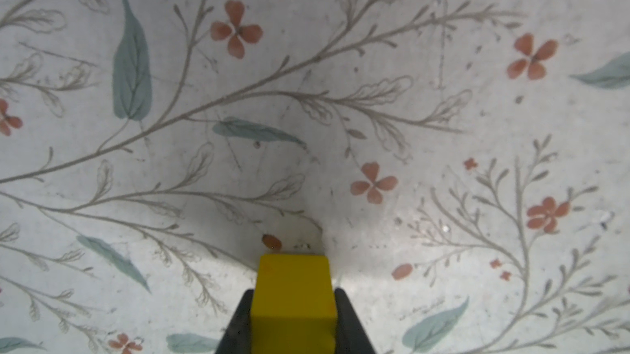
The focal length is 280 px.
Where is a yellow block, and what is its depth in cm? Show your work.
Location: (293, 304)
Opposite edges: (250, 317), (336, 318)
Span in pixels = sqrt((336 - 250)**2 + (318 - 317)**2) = 86 px
Actual span ~ 2.5 cm
Depth = focal length * actual span / span in pixels = 280 * 2.5 / 86 = 8.1 cm
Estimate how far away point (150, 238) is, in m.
0.106
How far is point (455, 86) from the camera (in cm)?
8.1
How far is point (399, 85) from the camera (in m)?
0.082
